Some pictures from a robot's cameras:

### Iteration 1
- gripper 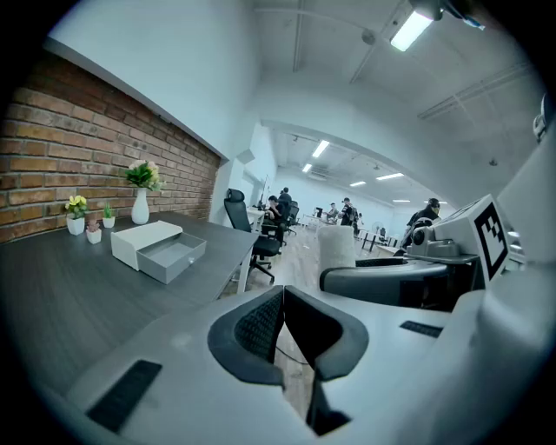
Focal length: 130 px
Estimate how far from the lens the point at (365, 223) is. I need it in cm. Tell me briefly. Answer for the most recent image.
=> The point at (365, 223) lies at roughly 460cm from the camera.

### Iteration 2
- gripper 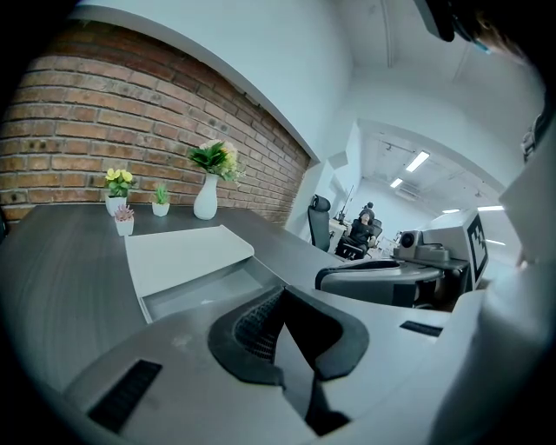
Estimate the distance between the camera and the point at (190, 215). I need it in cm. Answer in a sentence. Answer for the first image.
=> In camera coordinates, the point at (190, 215) has a depth of 121cm.
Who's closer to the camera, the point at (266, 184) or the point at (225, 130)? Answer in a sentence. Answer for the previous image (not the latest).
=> Between the point at (266, 184) and the point at (225, 130), the one closer to the camera is the point at (225, 130).
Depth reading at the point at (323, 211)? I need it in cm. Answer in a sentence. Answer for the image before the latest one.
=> The distance from the camera to the point at (323, 211) is 478cm.
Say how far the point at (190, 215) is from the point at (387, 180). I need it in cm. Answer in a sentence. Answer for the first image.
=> Measured in 3D, the distance from the point at (190, 215) to the point at (387, 180) is 578cm.
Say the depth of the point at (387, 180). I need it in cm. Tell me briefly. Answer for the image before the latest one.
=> From the lens, the point at (387, 180) is about 394cm away.
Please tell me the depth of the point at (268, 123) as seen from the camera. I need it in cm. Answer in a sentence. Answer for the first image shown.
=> The range from the camera to the point at (268, 123) is 163cm.
